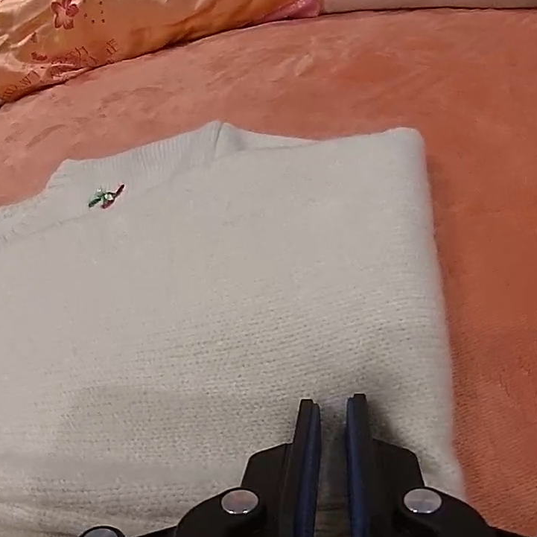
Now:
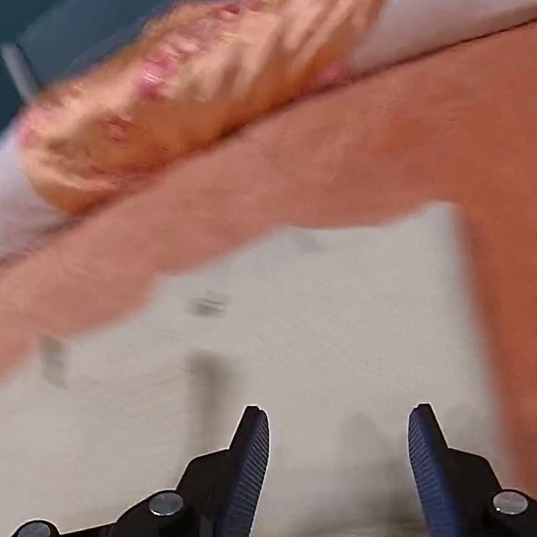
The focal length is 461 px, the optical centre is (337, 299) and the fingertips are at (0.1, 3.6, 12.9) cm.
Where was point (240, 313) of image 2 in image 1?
[142, 208]
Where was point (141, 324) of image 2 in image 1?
[32, 209]
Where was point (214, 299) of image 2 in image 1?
[118, 190]
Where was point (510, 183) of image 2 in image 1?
[485, 139]
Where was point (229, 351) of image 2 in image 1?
[117, 247]
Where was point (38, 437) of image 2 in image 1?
out of view
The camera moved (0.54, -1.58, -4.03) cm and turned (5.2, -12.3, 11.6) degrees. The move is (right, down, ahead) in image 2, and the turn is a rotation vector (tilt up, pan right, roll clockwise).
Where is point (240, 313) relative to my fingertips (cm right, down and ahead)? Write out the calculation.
In image 1: (142, 208)
Lens distortion: too large to triangulate
Estimated depth ~ 25.7 cm
Right of the camera = (x - centre x) * depth / focal length = (240 - 337) * 25.7 / 461 = -5.4 cm
Down from the camera = (y - centre y) * depth / focal length = (313 - 299) * 25.7 / 461 = 0.8 cm
From the fingertips = (right, down, depth) - fingertips = (-5.4, 0.8, 25.7) - (0.1, 3.6, 12.9) = (-5.5, -2.8, 12.8) cm
Between the fingers? no
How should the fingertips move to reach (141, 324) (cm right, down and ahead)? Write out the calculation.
In image 1: (32, 209)
Lens distortion: too large to triangulate
Estimated depth ~ 30.3 cm
Right of the camera ~ -13.7 cm
Down from the camera ~ 1.8 cm
From the fingertips = (right, down, depth) - fingertips = (-13.7, 1.8, 30.3) - (0.1, 3.6, 12.9) = (-13.8, -1.8, 17.4) cm
Between the fingers? no
